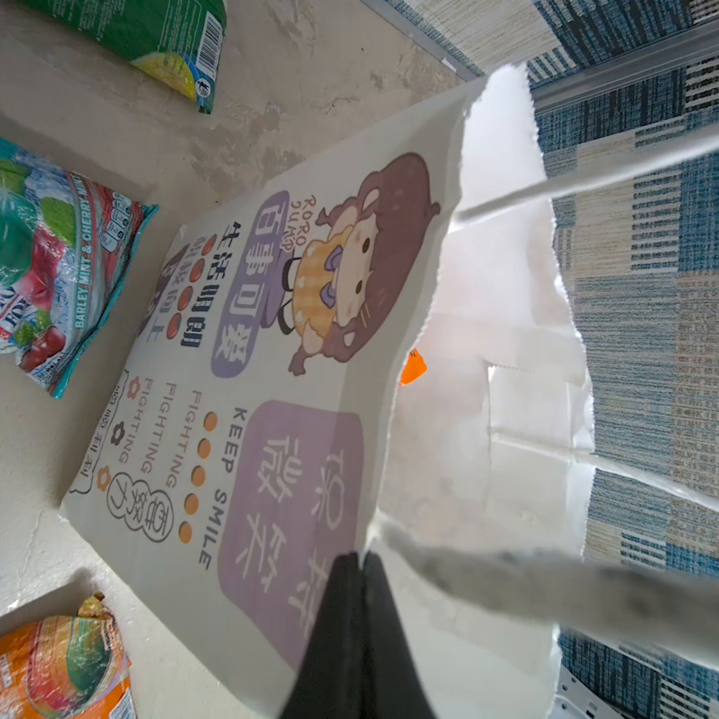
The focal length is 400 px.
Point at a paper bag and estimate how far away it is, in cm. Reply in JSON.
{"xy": [249, 453], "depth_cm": 13.9}
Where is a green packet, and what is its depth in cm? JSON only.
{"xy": [165, 36], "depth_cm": 27.3}
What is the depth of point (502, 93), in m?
0.124
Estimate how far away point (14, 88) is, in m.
0.241
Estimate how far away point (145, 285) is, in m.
0.299
